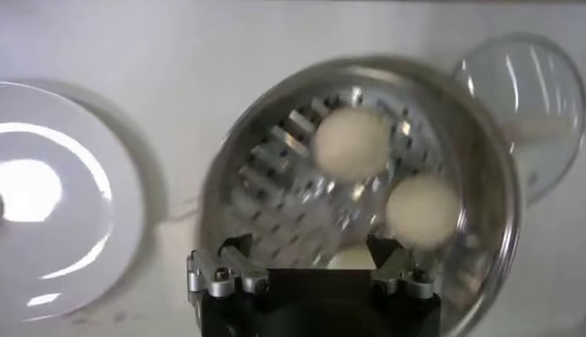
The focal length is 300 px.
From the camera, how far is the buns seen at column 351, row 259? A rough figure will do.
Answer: roughly 31 centimeters
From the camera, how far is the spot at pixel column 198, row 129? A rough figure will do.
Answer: roughly 43 centimeters
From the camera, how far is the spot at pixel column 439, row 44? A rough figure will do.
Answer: roughly 47 centimeters
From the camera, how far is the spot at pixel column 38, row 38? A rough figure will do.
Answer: roughly 39 centimeters
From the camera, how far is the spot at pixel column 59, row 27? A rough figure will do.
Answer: roughly 39 centimeters
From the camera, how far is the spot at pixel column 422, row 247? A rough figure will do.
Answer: roughly 33 centimeters
